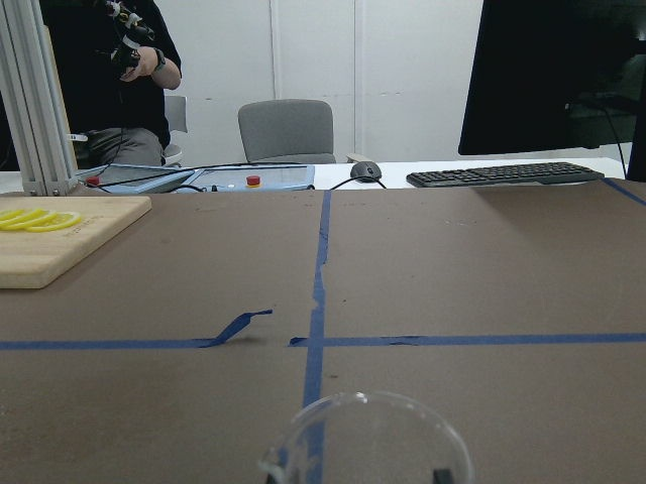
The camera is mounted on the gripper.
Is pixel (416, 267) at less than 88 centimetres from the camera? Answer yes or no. Yes
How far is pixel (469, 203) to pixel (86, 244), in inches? Close to 18.0 inches.
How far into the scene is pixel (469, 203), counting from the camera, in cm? Estimated at 61.6 centimetres.
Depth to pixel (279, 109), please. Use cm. That's 205.3 centimetres.
